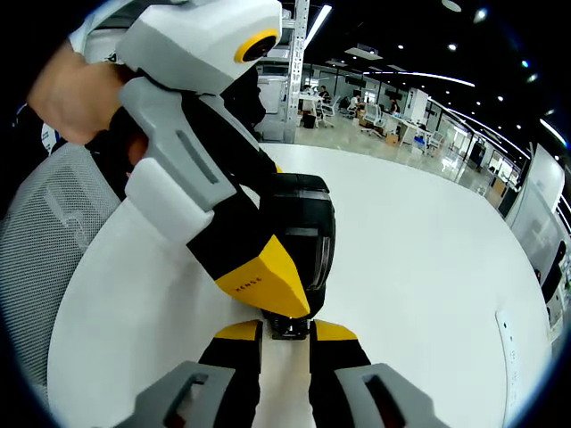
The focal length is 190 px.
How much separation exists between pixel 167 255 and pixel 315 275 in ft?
0.458

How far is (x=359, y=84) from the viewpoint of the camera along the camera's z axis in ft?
12.799

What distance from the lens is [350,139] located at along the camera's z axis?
293.8 cm

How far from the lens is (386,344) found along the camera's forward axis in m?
0.110

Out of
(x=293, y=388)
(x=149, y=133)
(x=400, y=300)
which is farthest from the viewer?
(x=400, y=300)

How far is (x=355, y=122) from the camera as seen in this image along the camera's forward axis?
12.530 ft

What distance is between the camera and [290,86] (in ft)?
2.235

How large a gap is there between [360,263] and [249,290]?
12.7 cm

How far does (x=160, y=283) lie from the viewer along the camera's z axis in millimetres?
129

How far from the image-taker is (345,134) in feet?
10.437

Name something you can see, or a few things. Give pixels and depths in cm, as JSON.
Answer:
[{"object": "black backpack", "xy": [305, 234], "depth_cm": 8.5}, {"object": "hook", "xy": [287, 327], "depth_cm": 11.0}]

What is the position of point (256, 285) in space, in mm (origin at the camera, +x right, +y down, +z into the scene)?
(-12, 23, 72)

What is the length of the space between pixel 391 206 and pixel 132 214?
14.11 inches

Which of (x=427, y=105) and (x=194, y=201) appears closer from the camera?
(x=194, y=201)

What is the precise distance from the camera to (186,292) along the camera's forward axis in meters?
0.129

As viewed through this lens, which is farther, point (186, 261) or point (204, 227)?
point (186, 261)

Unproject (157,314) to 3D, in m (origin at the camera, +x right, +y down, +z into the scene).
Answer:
(-0.102, 0.068, 0.110)

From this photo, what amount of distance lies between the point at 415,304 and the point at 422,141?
4633 millimetres
